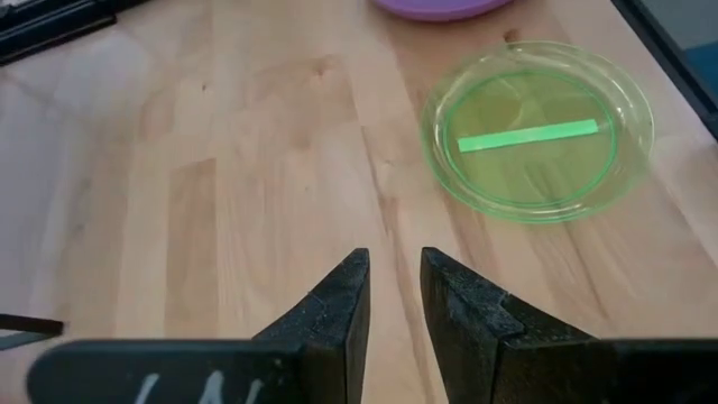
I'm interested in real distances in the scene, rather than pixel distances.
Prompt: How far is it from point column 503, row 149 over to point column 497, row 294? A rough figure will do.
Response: Around 223 mm.

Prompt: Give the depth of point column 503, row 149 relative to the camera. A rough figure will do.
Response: Around 273 mm.

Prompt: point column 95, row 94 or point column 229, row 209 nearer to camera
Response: Point column 229, row 209.

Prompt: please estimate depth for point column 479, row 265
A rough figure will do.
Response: Around 243 mm.

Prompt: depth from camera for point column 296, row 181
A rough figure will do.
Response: Around 306 mm.

